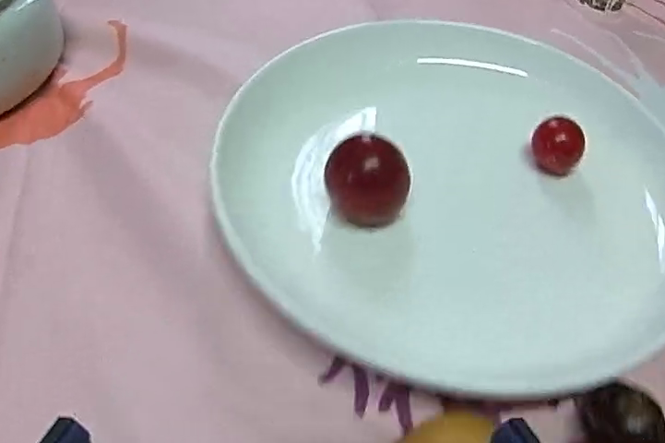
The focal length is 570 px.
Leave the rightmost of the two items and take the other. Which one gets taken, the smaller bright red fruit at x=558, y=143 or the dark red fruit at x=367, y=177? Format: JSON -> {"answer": "the dark red fruit"}
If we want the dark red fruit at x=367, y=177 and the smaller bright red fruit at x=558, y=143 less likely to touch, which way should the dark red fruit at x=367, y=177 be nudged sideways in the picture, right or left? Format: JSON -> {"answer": "left"}
